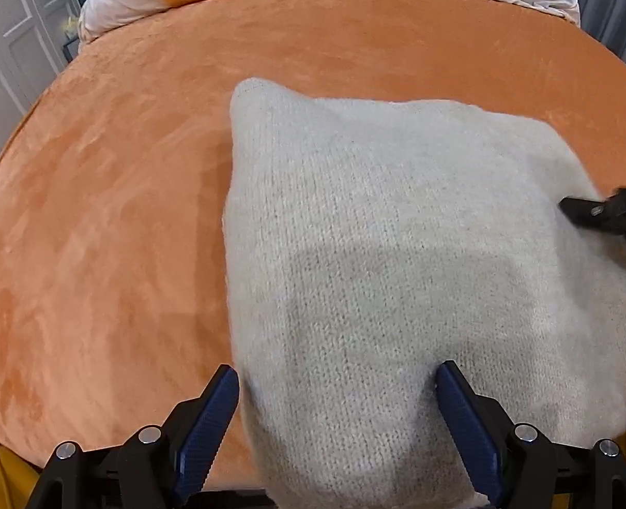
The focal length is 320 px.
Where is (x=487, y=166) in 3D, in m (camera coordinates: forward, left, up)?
(0.160, -0.100, 0.053)

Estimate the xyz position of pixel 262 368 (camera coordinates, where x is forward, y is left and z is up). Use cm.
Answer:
(10.9, 1.9, -4.1)

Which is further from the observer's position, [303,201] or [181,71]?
[181,71]

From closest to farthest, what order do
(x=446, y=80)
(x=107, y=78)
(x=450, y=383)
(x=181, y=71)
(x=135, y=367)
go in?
(x=450, y=383)
(x=135, y=367)
(x=446, y=80)
(x=181, y=71)
(x=107, y=78)

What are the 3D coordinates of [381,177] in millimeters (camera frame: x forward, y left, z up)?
(143, -31, 36)

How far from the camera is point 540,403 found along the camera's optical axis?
103 millimetres

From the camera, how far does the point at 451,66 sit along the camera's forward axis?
0.325 metres

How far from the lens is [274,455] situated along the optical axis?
9.7 cm

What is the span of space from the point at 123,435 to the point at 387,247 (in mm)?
189

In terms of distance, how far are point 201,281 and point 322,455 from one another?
0.456ft

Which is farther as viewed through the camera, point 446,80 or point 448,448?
point 446,80

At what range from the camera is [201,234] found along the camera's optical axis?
21.7 cm

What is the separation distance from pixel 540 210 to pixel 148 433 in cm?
20.7

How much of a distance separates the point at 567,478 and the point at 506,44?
615 mm

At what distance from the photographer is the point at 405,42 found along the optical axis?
0.366m

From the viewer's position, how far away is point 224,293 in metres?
0.192

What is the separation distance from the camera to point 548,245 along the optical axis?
0.457 feet

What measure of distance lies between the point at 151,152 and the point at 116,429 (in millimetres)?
246

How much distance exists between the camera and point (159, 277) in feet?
0.665

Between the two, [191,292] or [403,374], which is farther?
[191,292]

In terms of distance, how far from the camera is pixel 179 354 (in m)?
0.174

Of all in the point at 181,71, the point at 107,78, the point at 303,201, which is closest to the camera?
the point at 303,201

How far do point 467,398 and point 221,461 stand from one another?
13.4 centimetres
